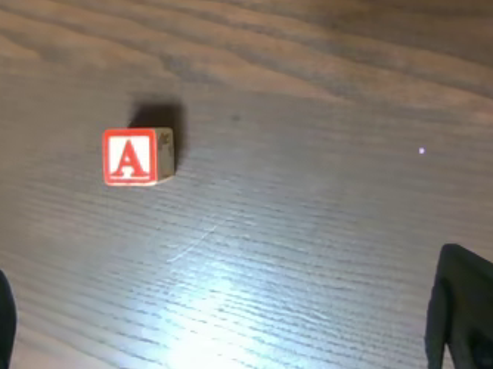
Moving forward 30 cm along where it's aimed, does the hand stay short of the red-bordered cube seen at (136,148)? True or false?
false
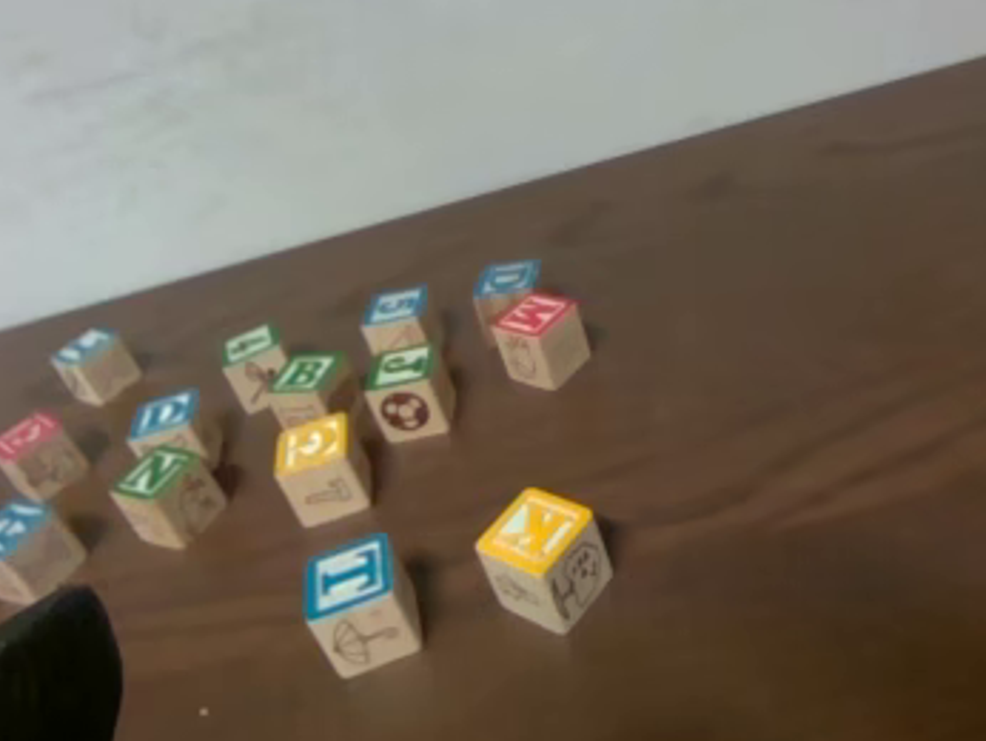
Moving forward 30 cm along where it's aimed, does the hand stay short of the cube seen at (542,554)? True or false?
false
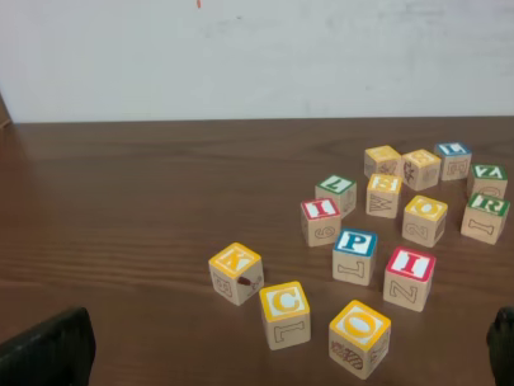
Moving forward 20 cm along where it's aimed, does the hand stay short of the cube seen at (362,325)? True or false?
false
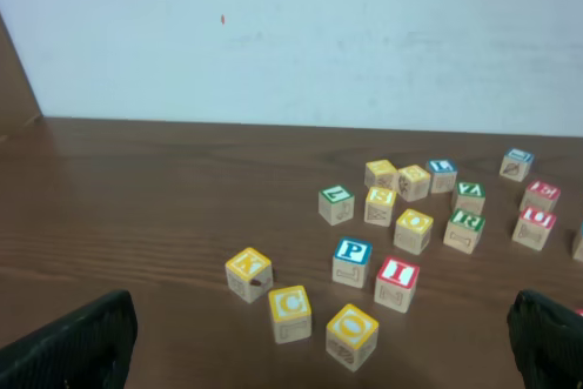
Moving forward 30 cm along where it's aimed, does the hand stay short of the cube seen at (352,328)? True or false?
false
